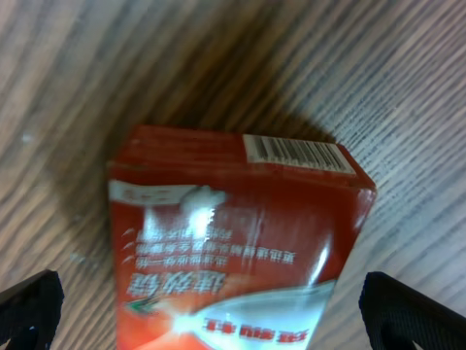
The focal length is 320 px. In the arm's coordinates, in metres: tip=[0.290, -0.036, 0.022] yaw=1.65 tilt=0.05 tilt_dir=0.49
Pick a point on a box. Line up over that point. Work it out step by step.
Box: pixel (241, 207)
Spot straight below the gripper: (206, 287)
Offset right in the picture ≈ 0.009 m
Offset up in the picture ≈ 0.029 m
Picture right, in the arm's axes = (cos(yaw), sin(yaw)) = (cos(1.65), sin(1.65)) = (-0.079, 0.997)
Picture up, in the arm's axes = (-sin(yaw), cos(yaw)) = (-0.997, -0.079)
Move = offset right × picture right + offset up × picture up = 0.009 × (-0.079, 0.997) + 0.029 × (-0.997, -0.079) = (-0.030, 0.007) m
New position = tip + move = (0.290, -0.036) + (-0.030, 0.007) = (0.260, -0.029) m
Length of the move = √((-0.030)² + 0.007²) = 0.031 m
Lined up already (within 0.02 m)? 0.031 ≥ 0.02, so no
